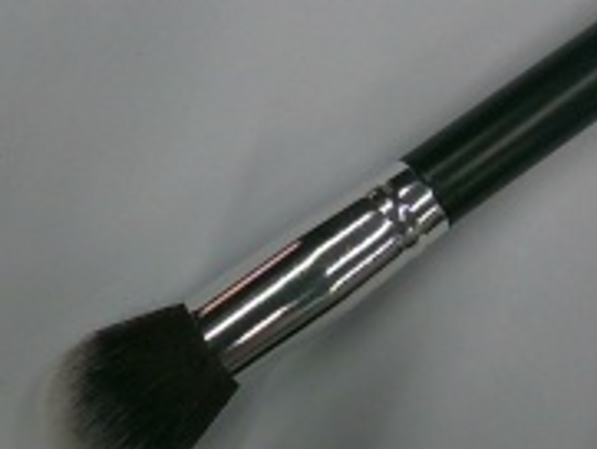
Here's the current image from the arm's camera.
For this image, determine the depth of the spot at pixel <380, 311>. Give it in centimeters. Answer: 15.3 cm
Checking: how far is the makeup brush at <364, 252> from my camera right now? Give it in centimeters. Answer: 13.7 cm
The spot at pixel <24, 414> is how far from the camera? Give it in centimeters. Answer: 15.1 cm
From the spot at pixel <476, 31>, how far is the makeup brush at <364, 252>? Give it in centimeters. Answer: 5.7 cm
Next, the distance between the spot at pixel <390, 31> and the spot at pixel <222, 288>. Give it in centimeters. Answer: 6.6 cm
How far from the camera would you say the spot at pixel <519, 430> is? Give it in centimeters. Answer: 15.3 cm
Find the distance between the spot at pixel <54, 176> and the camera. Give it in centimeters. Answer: 15.2 cm
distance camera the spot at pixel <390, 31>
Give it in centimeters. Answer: 15.5 cm
